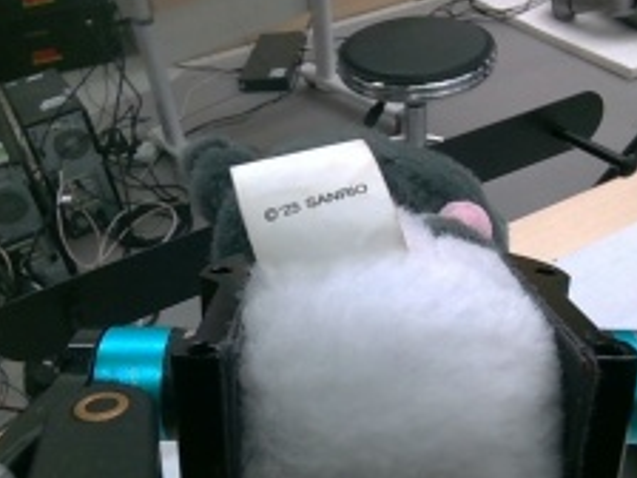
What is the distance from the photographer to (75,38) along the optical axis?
8.074 ft

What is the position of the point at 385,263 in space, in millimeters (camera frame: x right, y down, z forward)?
(9, 3, 82)

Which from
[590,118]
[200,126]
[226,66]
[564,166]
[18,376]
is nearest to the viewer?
[590,118]

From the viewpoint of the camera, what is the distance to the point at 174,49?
1700 millimetres

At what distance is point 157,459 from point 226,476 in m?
0.015

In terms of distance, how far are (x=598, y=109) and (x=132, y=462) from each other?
25.3 centimetres

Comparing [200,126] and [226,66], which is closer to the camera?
[200,126]

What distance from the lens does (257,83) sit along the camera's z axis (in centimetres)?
220.1

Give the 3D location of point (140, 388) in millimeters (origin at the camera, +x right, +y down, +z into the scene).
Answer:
(-21, 18, 73)

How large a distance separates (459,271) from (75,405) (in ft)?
0.165

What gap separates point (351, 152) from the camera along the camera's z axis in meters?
0.091

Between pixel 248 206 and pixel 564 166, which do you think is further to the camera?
pixel 564 166

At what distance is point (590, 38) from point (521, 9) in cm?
36.5

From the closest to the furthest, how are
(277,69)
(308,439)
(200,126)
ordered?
(308,439), (200,126), (277,69)

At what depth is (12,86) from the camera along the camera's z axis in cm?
161.7

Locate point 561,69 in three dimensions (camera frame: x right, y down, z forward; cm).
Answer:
(82.7, -57.4, 212.6)

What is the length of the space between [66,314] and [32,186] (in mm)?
1264

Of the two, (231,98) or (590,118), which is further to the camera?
(231,98)

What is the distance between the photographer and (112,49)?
8.389 ft

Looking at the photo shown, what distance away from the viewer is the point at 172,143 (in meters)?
1.824

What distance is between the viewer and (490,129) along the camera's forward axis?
242 mm

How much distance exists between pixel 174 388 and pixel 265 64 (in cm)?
230.0

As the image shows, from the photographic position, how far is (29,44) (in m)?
2.394
